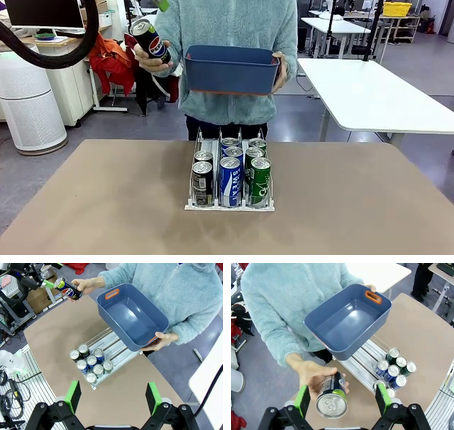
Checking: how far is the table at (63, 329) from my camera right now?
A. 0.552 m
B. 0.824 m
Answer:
B.
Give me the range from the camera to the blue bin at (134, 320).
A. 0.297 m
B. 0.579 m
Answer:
B.
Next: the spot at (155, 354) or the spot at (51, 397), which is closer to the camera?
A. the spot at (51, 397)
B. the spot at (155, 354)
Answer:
A.
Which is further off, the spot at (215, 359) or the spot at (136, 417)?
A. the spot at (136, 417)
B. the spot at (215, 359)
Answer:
B.
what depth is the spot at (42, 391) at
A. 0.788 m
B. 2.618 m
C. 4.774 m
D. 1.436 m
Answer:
A.
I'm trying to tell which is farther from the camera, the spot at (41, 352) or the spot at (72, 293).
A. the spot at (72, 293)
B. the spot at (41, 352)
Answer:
B.
